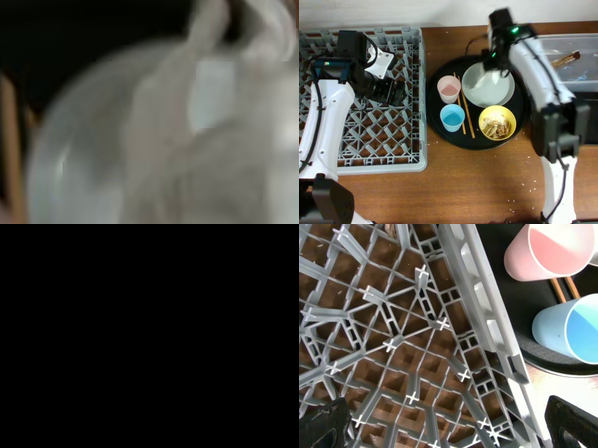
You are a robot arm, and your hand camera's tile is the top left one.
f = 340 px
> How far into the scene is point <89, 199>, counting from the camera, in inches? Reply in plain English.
Along the camera's viewing axis, point <89, 199> is 8.5 inches out.
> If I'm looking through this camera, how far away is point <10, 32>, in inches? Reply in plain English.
The picture puts point <10, 32> at a depth of 8.8 inches.
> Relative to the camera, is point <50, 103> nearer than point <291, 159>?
nope
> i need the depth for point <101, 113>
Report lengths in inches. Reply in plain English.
By my estimate, point <101, 113> is 8.4 inches from the camera.
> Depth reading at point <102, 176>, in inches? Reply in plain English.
The camera's distance to point <102, 176> comes out to 8.5 inches.
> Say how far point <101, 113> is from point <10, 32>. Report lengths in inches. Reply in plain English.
Point <101, 113> and point <10, 32> sit about 3.1 inches from each other.
